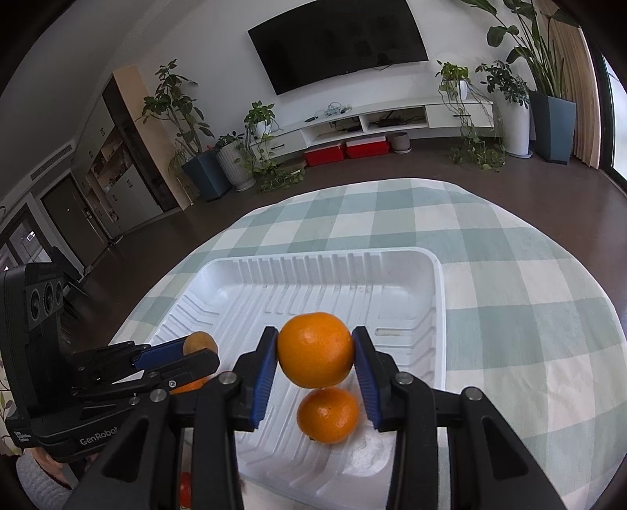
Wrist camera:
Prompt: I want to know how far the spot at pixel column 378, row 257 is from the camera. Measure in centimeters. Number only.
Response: 19.7

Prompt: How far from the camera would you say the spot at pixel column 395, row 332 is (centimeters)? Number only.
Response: 16.9

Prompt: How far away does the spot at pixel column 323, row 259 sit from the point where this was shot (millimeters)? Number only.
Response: 218

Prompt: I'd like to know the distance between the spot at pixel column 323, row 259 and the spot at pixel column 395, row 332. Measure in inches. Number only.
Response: 3.6

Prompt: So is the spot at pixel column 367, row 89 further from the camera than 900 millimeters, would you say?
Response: yes

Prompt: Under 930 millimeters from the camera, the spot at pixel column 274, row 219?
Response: yes

